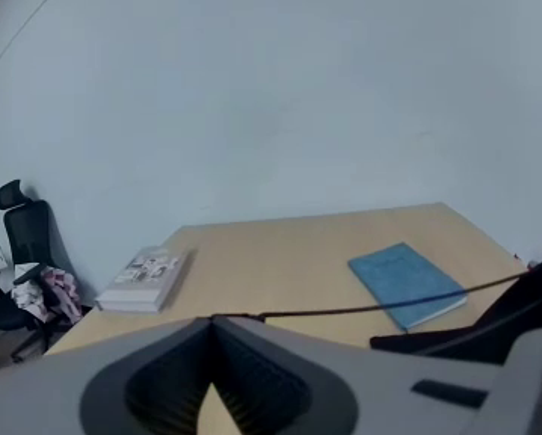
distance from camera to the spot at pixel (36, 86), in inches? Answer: Maybe 26.8 inches.
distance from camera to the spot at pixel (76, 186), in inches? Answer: Maybe 34.7 inches.
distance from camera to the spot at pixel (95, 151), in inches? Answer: Maybe 31.6 inches.
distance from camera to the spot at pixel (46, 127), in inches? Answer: Maybe 30.2 inches.
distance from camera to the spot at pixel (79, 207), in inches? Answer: Maybe 36.6 inches.
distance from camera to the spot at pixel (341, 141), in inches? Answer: Maybe 28.3 inches.
